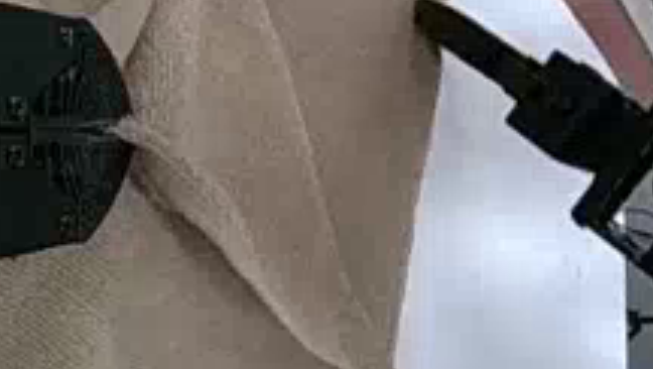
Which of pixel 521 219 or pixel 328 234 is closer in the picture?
pixel 328 234

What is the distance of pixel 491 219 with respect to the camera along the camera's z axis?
0.546 m

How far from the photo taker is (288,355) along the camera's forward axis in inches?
13.33

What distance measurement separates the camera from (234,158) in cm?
33.2

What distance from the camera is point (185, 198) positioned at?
0.978 ft

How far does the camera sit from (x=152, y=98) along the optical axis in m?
0.291

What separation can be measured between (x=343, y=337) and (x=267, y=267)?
0.065m

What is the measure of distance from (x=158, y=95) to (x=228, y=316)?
4.27 inches

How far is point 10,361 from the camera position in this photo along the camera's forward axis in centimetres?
24.5

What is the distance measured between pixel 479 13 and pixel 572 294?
29.4 centimetres

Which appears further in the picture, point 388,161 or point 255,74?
point 388,161

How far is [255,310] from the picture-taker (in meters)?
0.328

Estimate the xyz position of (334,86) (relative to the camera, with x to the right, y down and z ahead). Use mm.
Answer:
(5, -61, 404)

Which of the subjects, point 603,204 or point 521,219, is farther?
point 521,219

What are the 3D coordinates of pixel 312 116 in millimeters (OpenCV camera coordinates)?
(-8, -41, 387)

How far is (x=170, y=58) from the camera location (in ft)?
0.978

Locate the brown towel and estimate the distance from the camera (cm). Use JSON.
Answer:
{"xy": [285, 43], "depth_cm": 37.3}

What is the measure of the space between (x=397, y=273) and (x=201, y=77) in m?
0.188
